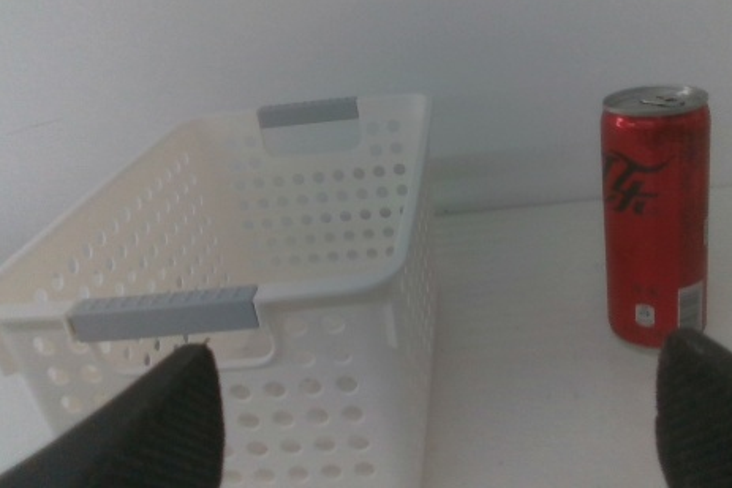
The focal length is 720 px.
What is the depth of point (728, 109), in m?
0.61
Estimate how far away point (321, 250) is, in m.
0.55
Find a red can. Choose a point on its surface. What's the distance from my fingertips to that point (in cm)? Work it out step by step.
Where the fingertips would meet: at (441, 390), depth ≈ 11.9 cm
Red can: at (655, 122), depth ≈ 36.3 cm
Ahead = object depth − fingertip depth = 36.3 − 11.9 = 24.4 cm
Right of the fingertips ≈ 11.6 cm
Down from the fingertips ≈ -7.3 cm
Distance = √(ahead² + right² + down²) = √(24.4² + 11.6² + (-7.3)²) = 28.0 cm
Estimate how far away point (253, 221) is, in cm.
53.8
